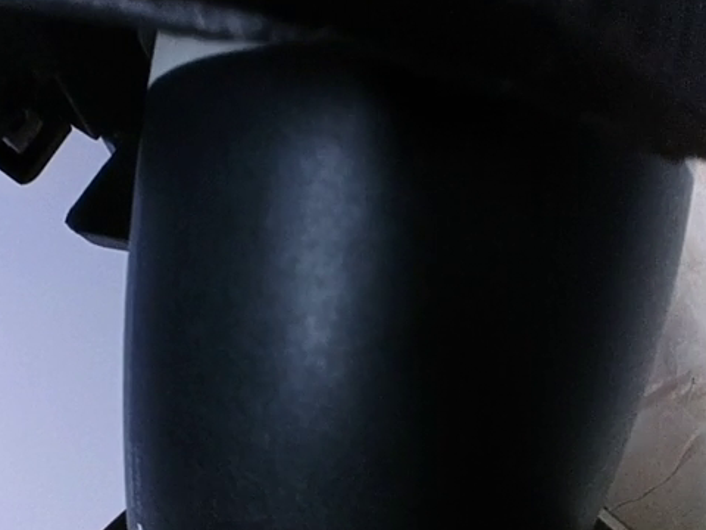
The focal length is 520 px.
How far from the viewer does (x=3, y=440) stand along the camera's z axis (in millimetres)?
501

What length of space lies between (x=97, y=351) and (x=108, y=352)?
0.044ft

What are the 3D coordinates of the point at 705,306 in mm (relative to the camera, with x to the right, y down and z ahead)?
(148, 18, 183)

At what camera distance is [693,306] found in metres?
0.188

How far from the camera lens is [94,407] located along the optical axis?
22.60 inches

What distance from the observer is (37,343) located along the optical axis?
0.551 m

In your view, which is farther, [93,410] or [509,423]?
[93,410]

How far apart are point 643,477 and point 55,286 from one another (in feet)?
2.081

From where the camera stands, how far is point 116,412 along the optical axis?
23.17 inches

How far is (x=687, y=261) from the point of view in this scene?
0.189 m

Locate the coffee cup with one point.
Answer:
[389, 352]

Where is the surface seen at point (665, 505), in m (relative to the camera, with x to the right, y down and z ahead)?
(0.147, 0.112, 0.195)

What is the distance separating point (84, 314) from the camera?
591 millimetres

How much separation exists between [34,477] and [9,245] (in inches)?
11.40

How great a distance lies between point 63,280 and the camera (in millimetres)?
584

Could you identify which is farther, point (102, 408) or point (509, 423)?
point (102, 408)

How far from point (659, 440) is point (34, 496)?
642 mm
